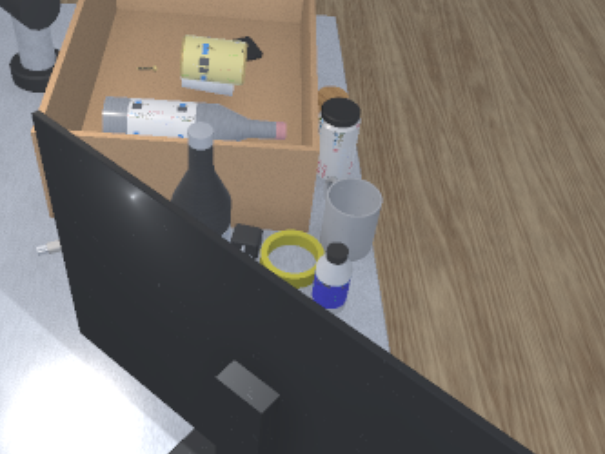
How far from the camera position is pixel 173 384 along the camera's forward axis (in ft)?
2.735

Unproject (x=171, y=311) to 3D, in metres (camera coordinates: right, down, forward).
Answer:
(-0.126, 0.082, 0.730)

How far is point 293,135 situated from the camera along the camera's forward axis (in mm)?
1347

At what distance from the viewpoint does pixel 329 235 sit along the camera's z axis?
3.734ft

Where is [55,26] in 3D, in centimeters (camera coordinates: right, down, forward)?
(-49.1, -39.8, 151.2)

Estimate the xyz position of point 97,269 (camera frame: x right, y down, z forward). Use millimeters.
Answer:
(-215, 45, 793)

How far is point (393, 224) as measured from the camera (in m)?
2.221

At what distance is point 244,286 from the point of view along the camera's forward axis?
2.009 feet

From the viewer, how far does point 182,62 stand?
127.4cm

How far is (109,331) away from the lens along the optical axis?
0.870 meters

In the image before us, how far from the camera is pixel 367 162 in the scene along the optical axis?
7.858 feet

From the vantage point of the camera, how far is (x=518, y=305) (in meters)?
2.053

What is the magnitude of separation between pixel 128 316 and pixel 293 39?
2.951 feet
